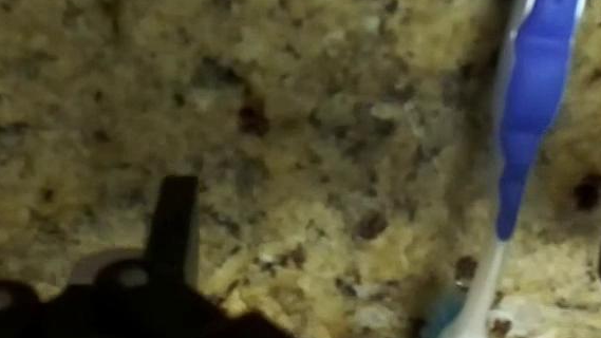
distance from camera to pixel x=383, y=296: 18.5 centimetres
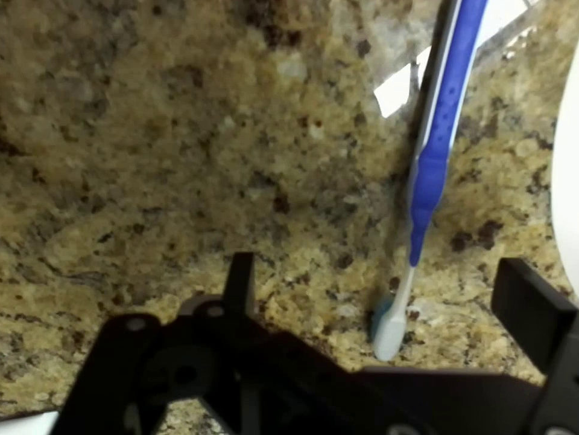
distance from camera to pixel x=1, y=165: 16.6 centimetres
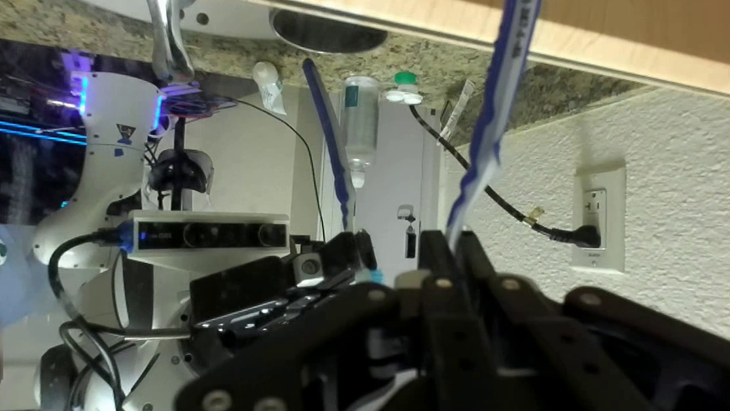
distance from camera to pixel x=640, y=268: 47.2 centimetres
